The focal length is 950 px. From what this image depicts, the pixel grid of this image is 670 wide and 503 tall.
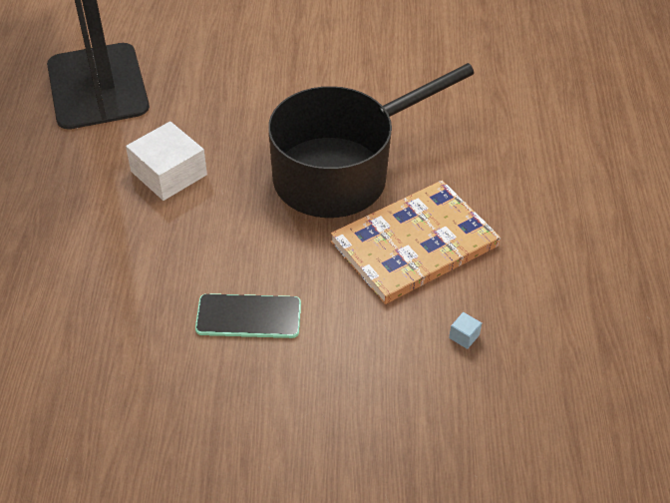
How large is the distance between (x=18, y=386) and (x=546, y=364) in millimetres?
758

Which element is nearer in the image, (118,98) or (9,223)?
(9,223)

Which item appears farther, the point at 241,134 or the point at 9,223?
the point at 241,134

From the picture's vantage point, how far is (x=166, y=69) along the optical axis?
181.5 centimetres

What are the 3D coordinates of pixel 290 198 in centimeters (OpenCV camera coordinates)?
(-7.3, -8.8, 156.2)

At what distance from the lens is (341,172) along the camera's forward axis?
58.43 inches

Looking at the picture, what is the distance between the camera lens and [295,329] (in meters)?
1.404

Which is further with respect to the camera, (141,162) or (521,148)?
(521,148)

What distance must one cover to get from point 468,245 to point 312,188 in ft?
0.856

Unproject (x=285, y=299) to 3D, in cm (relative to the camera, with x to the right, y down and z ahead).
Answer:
(-7.5, 7.3, 144.0)

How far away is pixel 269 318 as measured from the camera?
55.77 inches

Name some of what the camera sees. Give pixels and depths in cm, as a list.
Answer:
- monitor [113, 78]: 178.0 cm
- phone [248, 315]: 142.0 cm
- cube [465, 330]: 137.8 cm
- box [167, 160]: 156.2 cm

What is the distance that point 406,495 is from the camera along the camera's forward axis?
4.076 feet

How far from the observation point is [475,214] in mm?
1546

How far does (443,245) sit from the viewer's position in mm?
1501

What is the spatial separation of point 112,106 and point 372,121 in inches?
19.15

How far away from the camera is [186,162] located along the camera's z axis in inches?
61.79

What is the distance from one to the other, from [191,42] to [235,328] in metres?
0.718
